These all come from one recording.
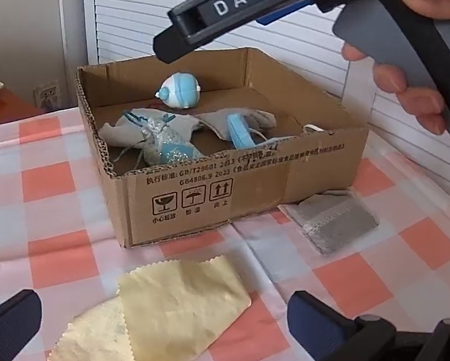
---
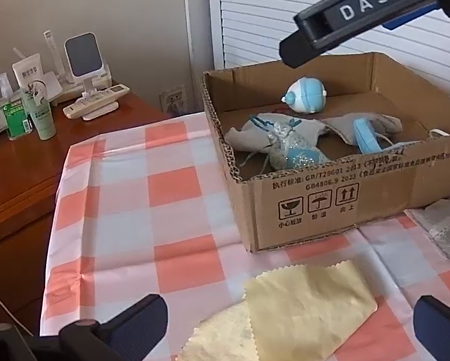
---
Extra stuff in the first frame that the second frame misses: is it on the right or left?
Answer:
Right.
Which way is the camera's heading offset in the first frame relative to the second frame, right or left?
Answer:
Right.
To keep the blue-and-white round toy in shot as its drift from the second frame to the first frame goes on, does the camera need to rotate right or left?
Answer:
Left.
